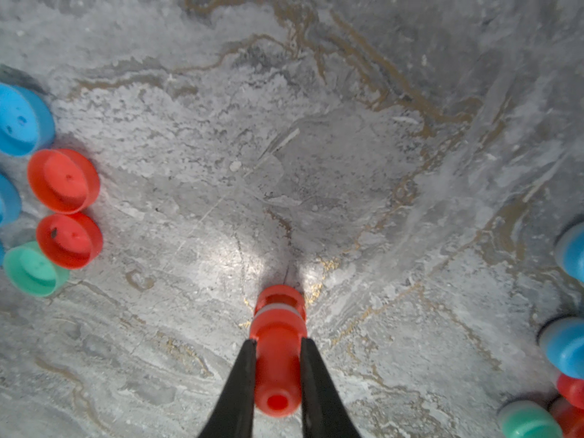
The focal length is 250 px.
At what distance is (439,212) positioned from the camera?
0.377ft

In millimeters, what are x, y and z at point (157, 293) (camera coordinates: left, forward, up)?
(72, 128, -37)

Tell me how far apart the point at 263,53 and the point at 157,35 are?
0.041 metres

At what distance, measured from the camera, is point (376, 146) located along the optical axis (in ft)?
0.345

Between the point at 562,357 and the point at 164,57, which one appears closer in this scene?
the point at 164,57

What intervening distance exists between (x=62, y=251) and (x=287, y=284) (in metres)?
0.113

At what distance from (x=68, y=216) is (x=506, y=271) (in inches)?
8.18

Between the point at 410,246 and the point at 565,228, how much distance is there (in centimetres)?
6.8

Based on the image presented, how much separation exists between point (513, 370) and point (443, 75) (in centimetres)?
15.5

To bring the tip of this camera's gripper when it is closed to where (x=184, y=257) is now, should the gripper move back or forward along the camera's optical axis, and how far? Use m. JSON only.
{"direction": "forward", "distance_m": 0.025}

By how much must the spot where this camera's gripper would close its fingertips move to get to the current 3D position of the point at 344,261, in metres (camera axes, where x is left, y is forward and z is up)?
(-0.029, 0.027, 0.030)

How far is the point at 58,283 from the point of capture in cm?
11.8

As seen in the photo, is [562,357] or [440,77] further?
[562,357]

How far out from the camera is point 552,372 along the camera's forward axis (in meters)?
0.146

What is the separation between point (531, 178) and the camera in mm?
110

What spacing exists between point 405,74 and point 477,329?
4.98 inches

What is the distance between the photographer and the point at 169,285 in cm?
12.7

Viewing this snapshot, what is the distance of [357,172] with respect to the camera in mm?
109

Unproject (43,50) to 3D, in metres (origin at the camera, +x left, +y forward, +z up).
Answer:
(0.099, 0.091, 0.062)

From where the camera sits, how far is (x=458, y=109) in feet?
0.331

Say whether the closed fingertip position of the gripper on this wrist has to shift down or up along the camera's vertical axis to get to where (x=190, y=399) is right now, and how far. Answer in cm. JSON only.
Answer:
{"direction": "down", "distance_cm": 5.7}

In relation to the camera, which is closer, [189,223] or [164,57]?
[164,57]

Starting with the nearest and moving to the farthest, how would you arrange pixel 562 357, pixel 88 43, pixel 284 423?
pixel 88 43
pixel 562 357
pixel 284 423

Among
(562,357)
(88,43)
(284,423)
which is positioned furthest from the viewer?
(284,423)

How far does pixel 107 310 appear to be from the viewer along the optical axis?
0.131 metres

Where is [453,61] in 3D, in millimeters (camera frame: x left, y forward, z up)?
(-61, 95, 56)

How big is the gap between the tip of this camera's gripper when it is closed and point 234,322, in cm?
4.8
